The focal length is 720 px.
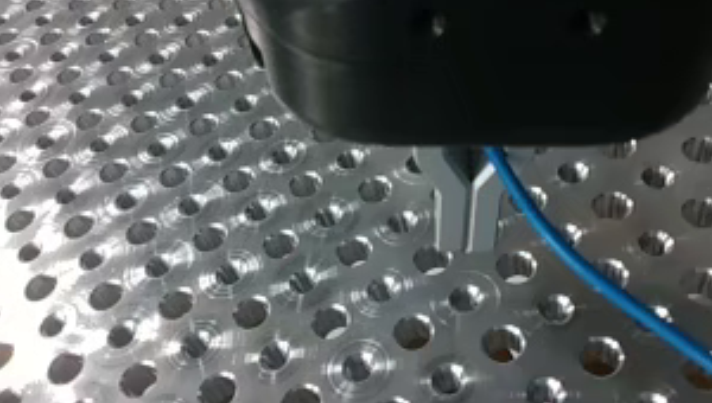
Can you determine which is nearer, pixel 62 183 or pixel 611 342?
pixel 611 342

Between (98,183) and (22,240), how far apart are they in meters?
0.025

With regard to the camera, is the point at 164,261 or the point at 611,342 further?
the point at 164,261

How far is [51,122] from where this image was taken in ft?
0.791

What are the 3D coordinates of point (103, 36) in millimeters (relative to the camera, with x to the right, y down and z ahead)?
(-91, -60, 269)

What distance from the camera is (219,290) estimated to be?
18.2 centimetres

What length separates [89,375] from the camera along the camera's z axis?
0.574ft

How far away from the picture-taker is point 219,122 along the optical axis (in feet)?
0.732

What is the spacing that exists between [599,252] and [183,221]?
0.109 metres

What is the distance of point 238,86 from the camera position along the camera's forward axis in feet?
0.760

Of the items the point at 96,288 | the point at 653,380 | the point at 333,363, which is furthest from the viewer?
the point at 96,288

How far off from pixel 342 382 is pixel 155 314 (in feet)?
0.176

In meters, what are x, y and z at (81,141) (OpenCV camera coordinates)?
(-0.084, -0.019, 0.231)

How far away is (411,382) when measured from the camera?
6.05 inches

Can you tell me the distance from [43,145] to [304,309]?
11.5 centimetres

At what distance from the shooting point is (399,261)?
17.5 cm

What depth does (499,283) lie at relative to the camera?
16.4 centimetres

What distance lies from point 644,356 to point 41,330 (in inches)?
5.65

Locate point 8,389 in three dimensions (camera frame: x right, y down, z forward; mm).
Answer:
(-82, 45, 178)

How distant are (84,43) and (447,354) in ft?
0.603

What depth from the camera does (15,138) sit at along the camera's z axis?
9.44 inches

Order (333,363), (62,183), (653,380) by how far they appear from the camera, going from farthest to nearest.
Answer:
(62,183) > (333,363) > (653,380)

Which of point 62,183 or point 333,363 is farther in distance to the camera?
point 62,183
